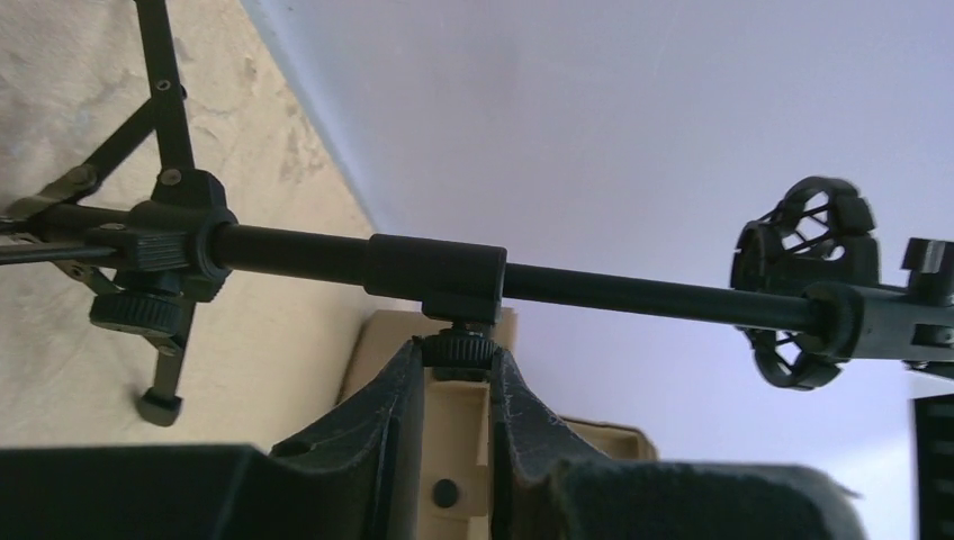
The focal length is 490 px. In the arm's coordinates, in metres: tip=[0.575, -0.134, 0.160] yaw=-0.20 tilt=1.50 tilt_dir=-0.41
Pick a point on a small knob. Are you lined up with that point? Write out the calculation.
Small knob: pixel (141, 314)
Going straight down, the gripper lands: left of the image
Offset right in the image ≈ -0.003 m
Offset up in the image ≈ 0.019 m
Image right, in the arm's axes = (cos(yaw), sin(yaw)) = (cos(-0.20), sin(-0.20)) = (0.980, -0.199)
Image up, in the arm's axes = (-sin(yaw), cos(yaw)) = (0.199, 0.980)
Move = offset right * image right + offset up * image up = -0.003 * (0.980, -0.199) + 0.019 * (0.199, 0.980) = (0.001, 0.019) m
Goal = tip + move = (0.575, -0.134) + (0.001, 0.019) = (0.576, -0.115) m
Length of the move = sqrt(0.001^2 + 0.019^2) = 0.019 m
Lined up (within 0.02 m)? 0.019 < 0.02, so yes
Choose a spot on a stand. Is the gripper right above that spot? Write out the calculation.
Stand: pixel (147, 242)
Going straight down, the gripper lands: left of the image
Offset right in the image ≈ 0.010 m
Offset up in the image ≈ 0.037 m
Image right, in the arm's axes = (cos(yaw), sin(yaw)) = (cos(-0.20), sin(-0.20)) = (0.980, -0.199)
Image up, in the arm's axes = (-sin(yaw), cos(yaw)) = (0.199, 0.980)
Move = offset right * image right + offset up * image up = 0.010 * (0.980, -0.199) + 0.037 * (0.199, 0.980) = (0.017, 0.034) m
Goal = tip + move = (0.575, -0.134) + (0.017, 0.034) = (0.592, -0.100) m
Length of the move = sqrt(0.017^2 + 0.034^2) = 0.038 m
Lined up (within 0.02 m)? 0.038 >= 0.02, so no
